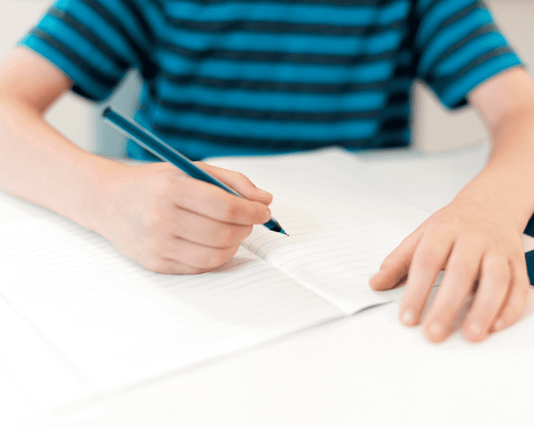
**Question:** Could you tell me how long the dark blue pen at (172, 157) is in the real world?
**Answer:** Roughly 13 centimetres

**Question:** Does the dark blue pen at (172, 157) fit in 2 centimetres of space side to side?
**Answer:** Yes

